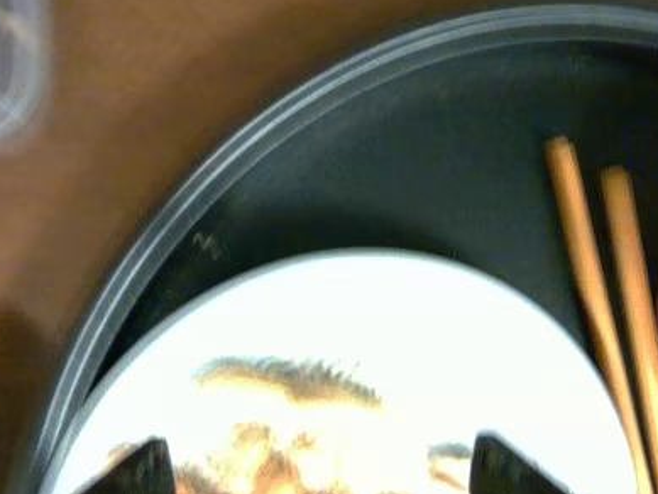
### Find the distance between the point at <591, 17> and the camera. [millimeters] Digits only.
182

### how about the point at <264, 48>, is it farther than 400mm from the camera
no

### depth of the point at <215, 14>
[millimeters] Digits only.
178

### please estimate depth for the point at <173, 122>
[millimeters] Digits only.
175

